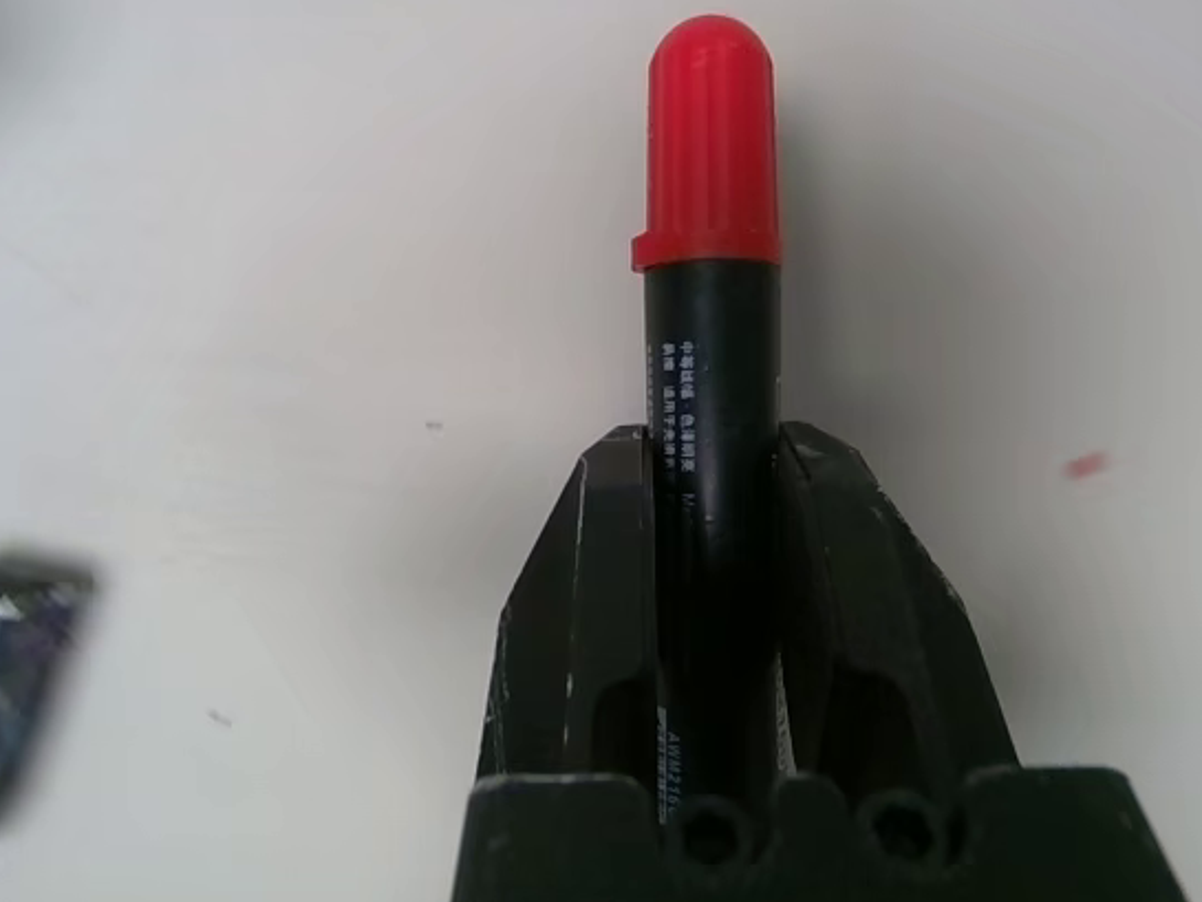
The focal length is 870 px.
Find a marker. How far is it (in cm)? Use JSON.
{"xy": [706, 252], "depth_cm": 11.4}
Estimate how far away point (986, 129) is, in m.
0.165
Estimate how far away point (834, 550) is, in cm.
9.3
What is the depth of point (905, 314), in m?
0.165
